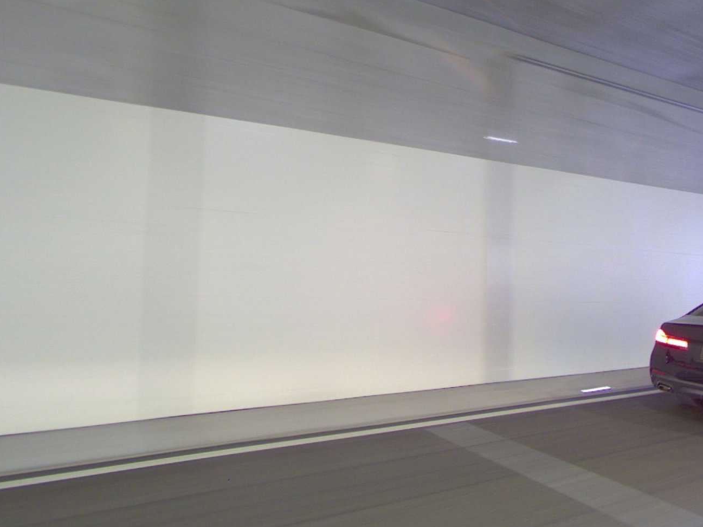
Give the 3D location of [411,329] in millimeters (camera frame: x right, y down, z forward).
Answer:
(764, 804, 6769)

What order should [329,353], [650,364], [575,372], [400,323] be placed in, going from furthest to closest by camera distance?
1. [575,372]
2. [400,323]
3. [329,353]
4. [650,364]

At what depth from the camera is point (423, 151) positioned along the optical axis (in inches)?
272

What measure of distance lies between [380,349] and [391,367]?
303 mm

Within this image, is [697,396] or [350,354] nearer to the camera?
[697,396]

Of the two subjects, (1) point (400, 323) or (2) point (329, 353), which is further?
(1) point (400, 323)

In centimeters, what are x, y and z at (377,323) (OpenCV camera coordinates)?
(32, 71, 654)

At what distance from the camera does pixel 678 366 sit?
15.9 ft

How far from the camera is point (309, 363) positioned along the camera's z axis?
6.15m

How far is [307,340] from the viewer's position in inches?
240

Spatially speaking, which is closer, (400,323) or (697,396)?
(697,396)

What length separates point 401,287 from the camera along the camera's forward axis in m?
6.73

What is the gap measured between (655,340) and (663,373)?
322 mm

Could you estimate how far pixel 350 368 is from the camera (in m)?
6.35

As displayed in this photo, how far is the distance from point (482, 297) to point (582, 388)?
1716mm

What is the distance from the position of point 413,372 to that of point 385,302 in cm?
97

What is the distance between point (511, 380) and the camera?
24.4ft

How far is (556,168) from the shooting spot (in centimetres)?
811

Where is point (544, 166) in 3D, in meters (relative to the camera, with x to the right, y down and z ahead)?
(2.92, -1.41, 7.99)

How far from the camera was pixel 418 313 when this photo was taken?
688 cm

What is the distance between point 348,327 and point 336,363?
0.42 metres

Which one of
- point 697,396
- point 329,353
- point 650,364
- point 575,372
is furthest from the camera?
point 575,372

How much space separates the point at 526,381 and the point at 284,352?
3.61 m
